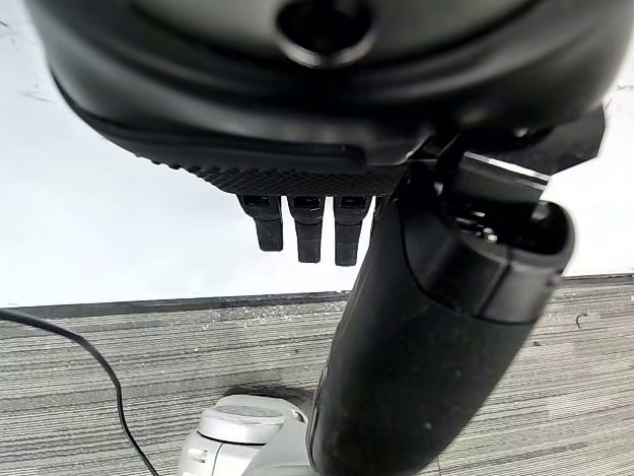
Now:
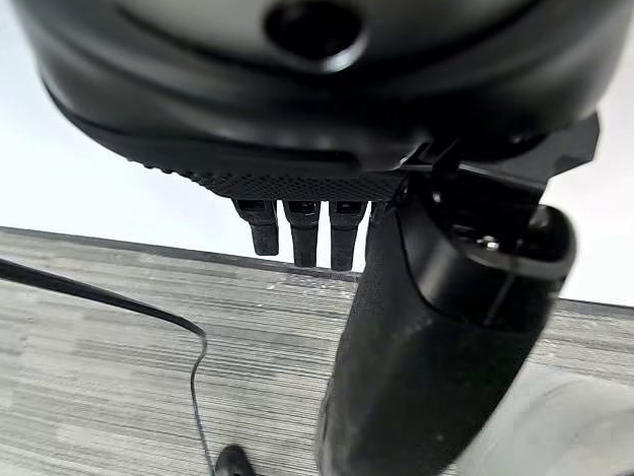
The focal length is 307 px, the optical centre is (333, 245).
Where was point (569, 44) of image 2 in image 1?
on the gripper
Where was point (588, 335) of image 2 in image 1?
hidden
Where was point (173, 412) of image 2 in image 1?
out of view
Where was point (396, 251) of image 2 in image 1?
on the gripper
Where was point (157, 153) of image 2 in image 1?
on the gripper
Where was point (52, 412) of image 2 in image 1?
out of view
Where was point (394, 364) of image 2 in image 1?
on the gripper
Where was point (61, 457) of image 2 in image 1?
out of view
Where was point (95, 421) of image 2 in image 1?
out of view
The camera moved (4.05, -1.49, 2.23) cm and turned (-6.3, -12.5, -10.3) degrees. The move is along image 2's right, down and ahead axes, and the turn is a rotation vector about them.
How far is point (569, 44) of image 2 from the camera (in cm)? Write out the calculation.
Same point in image 1: it moves with the camera, so can't triangulate
Depth by eye: about 4.8 cm
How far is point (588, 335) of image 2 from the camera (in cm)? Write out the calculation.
Same point in image 1: hidden, so can't triangulate
Depth by eye: about 59.3 cm
